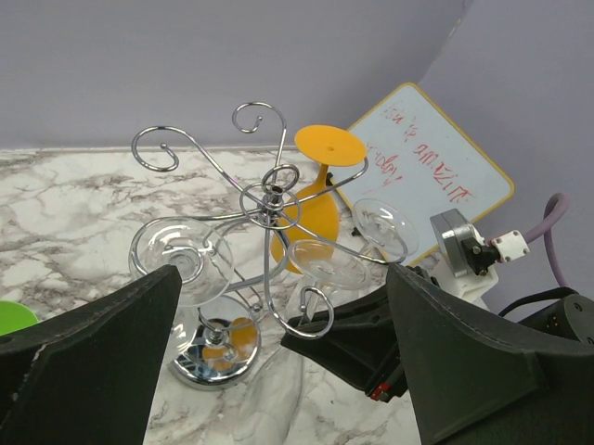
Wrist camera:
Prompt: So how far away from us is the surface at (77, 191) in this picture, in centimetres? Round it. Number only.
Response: 63

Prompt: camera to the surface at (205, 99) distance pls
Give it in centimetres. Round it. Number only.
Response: 72

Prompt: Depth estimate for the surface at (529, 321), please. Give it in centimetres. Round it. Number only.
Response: 27

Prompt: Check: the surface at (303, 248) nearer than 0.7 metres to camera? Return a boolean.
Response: True

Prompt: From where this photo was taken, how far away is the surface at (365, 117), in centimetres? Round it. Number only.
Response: 85

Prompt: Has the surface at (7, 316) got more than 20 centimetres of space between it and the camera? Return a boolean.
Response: True

